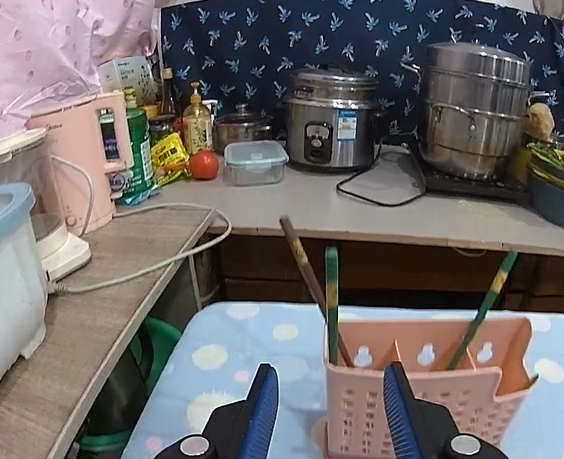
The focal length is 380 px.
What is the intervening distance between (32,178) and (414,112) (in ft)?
3.587

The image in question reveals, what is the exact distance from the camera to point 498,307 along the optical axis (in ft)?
2.874

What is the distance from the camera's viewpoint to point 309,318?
0.541m

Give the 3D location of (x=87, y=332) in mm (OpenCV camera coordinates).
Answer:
(-246, 120, 423)

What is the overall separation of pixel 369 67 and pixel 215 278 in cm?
77.9

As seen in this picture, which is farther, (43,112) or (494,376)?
(43,112)

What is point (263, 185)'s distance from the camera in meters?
0.924

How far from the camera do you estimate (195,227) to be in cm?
67.0

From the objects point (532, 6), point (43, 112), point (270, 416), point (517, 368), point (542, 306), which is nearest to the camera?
point (270, 416)

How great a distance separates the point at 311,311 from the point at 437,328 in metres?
0.267

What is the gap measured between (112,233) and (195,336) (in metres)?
0.282

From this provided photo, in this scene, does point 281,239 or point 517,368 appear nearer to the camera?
point 517,368

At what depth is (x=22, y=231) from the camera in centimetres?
34.7

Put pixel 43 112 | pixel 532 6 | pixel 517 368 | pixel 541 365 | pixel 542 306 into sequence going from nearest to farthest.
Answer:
1. pixel 517 368
2. pixel 541 365
3. pixel 43 112
4. pixel 542 306
5. pixel 532 6

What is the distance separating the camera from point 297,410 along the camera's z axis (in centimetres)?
39.2

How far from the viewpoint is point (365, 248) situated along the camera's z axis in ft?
2.625

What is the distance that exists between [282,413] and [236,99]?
3.616ft

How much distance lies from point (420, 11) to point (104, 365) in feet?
3.900

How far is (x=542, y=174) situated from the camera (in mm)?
735

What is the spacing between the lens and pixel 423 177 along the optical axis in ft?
2.845

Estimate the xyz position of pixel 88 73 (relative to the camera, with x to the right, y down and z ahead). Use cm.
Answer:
(-54.4, -44.2, 91.1)

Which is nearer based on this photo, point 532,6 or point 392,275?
point 392,275

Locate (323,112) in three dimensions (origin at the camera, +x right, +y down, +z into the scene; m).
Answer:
(0.096, -0.290, 0.912)
